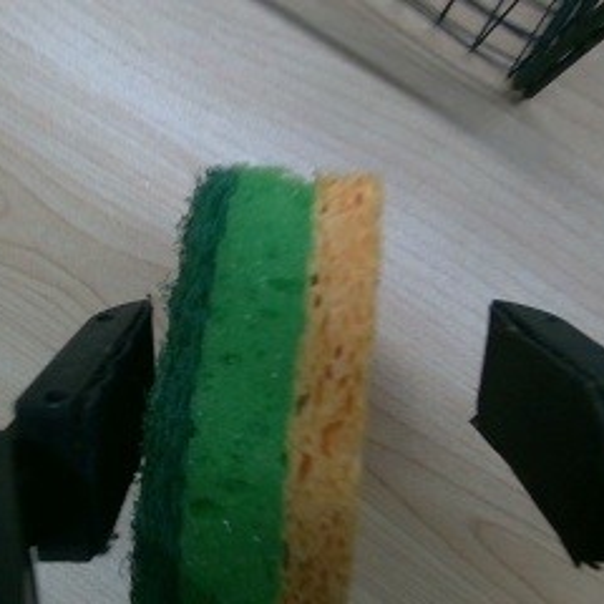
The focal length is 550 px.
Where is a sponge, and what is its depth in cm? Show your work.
Position in the image: (257, 406)
Edge pixels: (157, 380), (363, 400)
Size in pixels = √((363 − 157)² + (400 − 380)²) = 207 px
Actual size ≈ 2.5 cm
Distance = focal length × actual size / size in pixels = 550 × 2.5 / 207 = 6.6 cm
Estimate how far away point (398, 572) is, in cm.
16.6
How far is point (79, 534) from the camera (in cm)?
7.1
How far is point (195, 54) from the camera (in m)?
0.17
